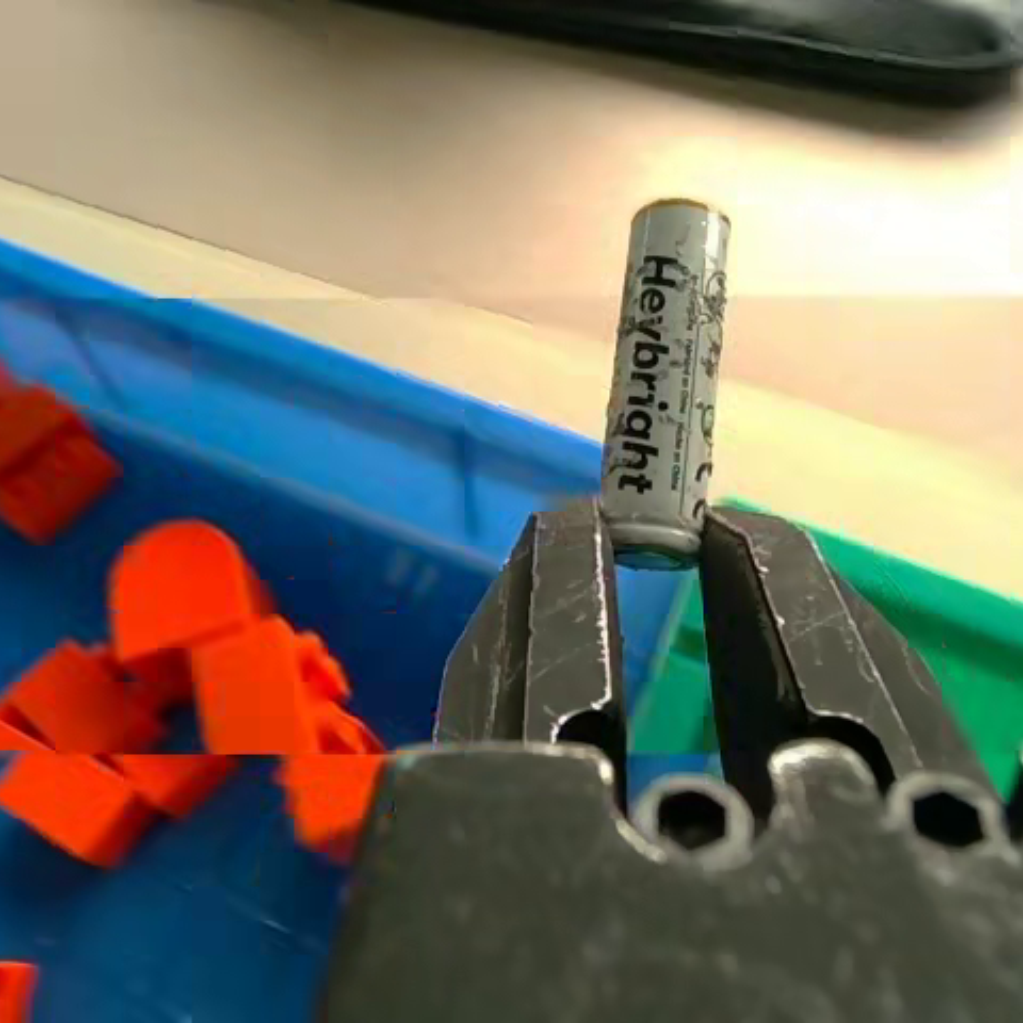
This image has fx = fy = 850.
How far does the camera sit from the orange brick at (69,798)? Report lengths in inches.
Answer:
about 7.3 inches
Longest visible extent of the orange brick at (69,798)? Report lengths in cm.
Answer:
about 3.2 centimeters
